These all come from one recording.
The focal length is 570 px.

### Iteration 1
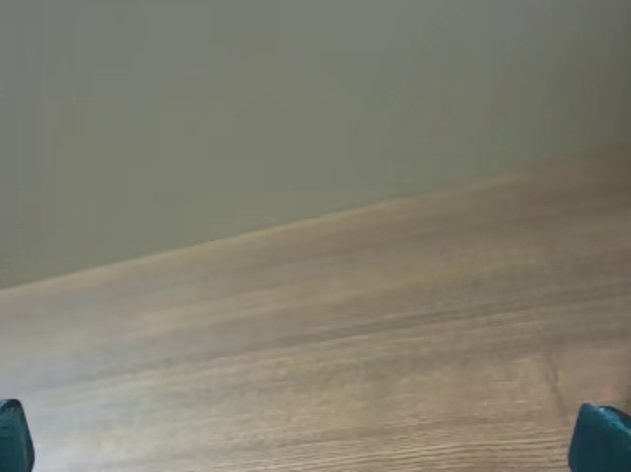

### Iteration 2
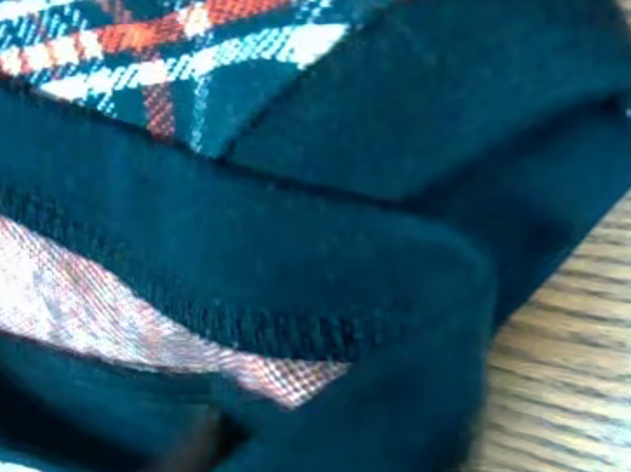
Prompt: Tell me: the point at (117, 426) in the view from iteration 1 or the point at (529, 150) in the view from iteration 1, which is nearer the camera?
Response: the point at (117, 426) in the view from iteration 1

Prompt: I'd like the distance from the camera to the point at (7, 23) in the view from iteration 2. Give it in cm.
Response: around 9.3 cm

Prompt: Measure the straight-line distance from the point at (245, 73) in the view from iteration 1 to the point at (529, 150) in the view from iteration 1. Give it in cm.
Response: around 30.0 cm

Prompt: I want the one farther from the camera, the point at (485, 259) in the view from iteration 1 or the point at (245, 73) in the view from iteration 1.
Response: the point at (245, 73) in the view from iteration 1

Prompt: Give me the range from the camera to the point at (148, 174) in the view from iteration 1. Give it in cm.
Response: around 63.0 cm

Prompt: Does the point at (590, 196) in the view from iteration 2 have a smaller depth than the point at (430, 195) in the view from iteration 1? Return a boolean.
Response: true

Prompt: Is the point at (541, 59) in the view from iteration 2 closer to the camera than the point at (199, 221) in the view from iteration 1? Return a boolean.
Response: true

